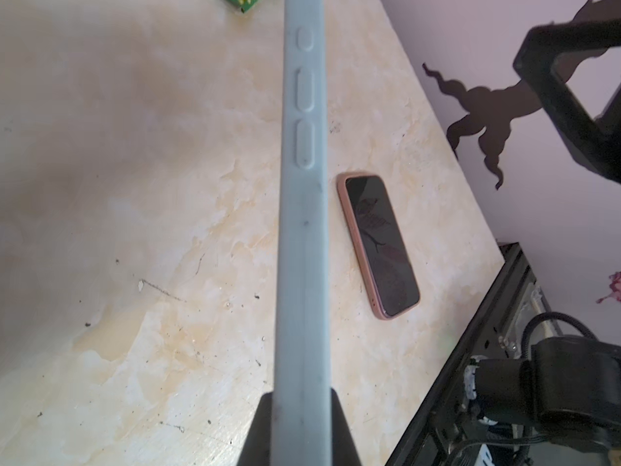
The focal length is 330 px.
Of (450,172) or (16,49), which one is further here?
(450,172)

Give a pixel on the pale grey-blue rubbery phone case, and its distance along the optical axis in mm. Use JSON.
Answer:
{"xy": [302, 228], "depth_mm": 69}

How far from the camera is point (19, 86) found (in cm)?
20.3

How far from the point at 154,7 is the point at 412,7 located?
0.494 metres

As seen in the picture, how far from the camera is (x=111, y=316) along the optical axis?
20.5 cm

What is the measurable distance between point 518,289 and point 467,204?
158 millimetres

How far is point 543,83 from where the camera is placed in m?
0.140

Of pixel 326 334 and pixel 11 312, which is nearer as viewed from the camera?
pixel 326 334

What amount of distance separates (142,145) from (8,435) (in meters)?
0.181

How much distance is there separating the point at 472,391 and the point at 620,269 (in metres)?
0.367

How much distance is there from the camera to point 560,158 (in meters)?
0.548

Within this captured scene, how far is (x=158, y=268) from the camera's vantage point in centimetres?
22.9

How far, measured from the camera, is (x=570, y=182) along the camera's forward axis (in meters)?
0.550

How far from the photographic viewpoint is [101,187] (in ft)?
0.717

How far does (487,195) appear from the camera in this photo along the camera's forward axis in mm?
638

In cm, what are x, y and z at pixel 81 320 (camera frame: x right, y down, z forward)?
(-14.0, 5.0, 19.4)

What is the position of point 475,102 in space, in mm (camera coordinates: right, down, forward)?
(288, -216, 592)

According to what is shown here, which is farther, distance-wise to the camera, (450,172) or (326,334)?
(450,172)
